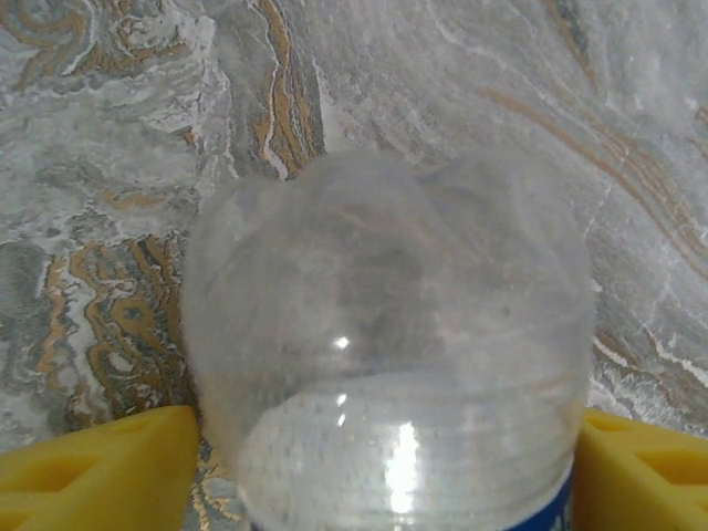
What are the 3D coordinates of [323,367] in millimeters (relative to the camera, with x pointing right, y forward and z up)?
(-6, 70, -16)

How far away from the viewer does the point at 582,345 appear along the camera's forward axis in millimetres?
130

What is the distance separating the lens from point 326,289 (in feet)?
0.263

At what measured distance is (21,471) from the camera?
6.6 centimetres

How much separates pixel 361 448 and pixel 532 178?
93mm

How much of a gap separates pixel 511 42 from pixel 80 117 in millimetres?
109

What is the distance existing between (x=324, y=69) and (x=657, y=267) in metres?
0.122

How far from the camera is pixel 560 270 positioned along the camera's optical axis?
0.125 metres

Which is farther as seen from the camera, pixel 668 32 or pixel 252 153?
pixel 668 32

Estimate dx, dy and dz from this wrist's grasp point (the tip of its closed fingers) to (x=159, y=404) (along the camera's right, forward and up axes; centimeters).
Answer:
(-4.4, 0.0, 0.5)

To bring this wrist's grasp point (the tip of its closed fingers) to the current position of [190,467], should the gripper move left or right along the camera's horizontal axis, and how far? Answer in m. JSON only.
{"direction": "left", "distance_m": 0.036}

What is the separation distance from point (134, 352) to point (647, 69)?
0.168 meters

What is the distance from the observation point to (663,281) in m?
0.142

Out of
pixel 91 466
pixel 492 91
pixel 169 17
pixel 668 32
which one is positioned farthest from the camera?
pixel 668 32

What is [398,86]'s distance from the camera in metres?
0.109

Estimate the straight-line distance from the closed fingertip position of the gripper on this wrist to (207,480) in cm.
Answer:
3.8

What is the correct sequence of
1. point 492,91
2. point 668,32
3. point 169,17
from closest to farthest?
point 169,17, point 492,91, point 668,32

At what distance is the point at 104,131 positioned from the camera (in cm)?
8.8

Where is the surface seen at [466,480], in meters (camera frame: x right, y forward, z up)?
(0.015, 0.061, -0.030)

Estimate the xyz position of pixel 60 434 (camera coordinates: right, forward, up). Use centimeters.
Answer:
(-6.1, 8.7, -3.4)

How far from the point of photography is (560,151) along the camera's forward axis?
12.6cm

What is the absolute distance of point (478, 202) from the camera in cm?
11.3

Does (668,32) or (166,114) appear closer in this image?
(166,114)

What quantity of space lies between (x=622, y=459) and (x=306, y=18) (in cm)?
10.8

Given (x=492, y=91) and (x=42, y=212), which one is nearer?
(x=42, y=212)

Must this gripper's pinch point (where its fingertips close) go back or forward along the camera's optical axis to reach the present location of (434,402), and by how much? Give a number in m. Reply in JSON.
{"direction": "back", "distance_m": 0.029}

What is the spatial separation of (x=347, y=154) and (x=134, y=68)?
49 millimetres
